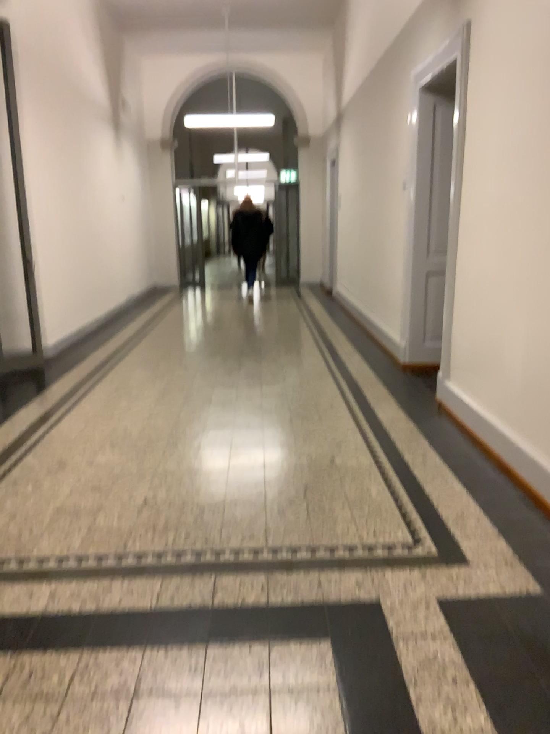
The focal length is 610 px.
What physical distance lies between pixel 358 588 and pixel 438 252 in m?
3.19

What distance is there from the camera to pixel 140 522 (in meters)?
2.78

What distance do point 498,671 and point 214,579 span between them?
1026 mm

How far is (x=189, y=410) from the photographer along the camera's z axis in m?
4.44

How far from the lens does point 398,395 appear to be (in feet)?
15.1

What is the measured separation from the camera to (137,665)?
1871mm

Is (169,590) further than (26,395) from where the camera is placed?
No

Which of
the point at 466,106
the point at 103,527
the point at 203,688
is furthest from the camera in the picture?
the point at 466,106

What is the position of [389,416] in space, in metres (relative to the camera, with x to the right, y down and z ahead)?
(0.79, 0.39, 4.15)

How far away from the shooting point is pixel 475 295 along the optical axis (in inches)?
142

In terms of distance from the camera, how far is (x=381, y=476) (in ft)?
10.6

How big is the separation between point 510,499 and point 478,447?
682mm

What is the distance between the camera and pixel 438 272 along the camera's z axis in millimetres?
4848

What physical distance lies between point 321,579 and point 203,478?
3.60ft

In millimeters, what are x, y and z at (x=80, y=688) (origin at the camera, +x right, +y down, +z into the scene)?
(-565, 959, 1778)

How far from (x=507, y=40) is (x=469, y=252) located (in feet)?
3.81

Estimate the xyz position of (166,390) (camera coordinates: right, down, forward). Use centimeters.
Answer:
(-88, 25, 498)

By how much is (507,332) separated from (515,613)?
159cm

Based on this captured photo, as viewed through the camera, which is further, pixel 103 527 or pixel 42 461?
pixel 42 461

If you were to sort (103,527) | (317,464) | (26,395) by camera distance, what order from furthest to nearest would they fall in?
(26,395) > (317,464) > (103,527)

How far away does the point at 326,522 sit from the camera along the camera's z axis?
2746mm

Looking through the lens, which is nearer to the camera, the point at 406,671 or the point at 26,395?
the point at 406,671

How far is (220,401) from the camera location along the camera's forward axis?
4.62 m
